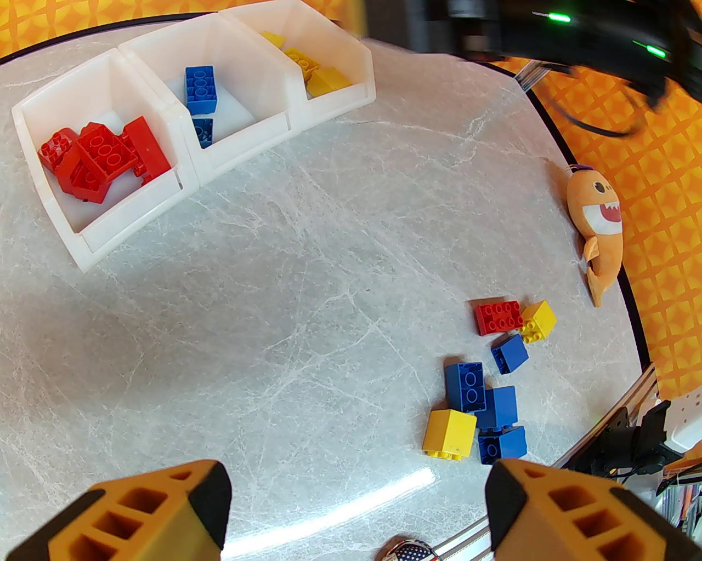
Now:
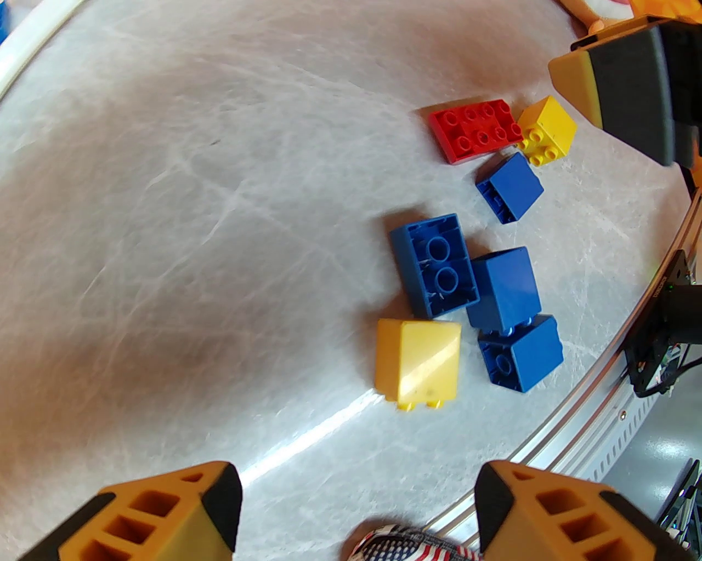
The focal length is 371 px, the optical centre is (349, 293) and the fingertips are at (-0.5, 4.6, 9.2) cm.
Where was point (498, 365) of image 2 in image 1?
[488, 451]
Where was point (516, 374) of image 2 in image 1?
[499, 455]
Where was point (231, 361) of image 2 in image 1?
[352, 414]
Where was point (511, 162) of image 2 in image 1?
[513, 339]
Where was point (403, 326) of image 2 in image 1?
[451, 410]
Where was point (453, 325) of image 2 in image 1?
[474, 417]
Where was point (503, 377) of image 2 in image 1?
[490, 458]
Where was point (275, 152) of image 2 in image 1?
[398, 307]
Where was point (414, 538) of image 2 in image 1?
[427, 549]
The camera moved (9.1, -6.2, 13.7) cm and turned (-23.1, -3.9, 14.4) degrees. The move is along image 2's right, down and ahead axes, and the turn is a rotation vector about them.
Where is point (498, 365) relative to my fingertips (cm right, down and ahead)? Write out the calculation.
In image 1: (488, 451)
Lens distortion: too large to triangulate
Depth ≈ 20.3 cm
Right of the camera ≈ 8.8 cm
Down from the camera ≈ 4.2 cm
Offset = (right, down, depth) − fingertips = (8.8, 4.2, 20.3) − (-0.5, 4.6, 9.2) = (9.3, -0.4, 11.1) cm
Between the fingers? no
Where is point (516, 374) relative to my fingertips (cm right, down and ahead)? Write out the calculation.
In image 1: (499, 455)
Lens distortion: too large to triangulate
Depth ≈ 18.9 cm
Right of the camera ≈ 9.4 cm
Down from the camera ≈ 4.6 cm
Offset = (right, down, depth) − fingertips = (9.4, 4.6, 18.9) − (-0.5, 4.6, 9.2) = (9.9, 0.0, 9.7) cm
Between the fingers? no
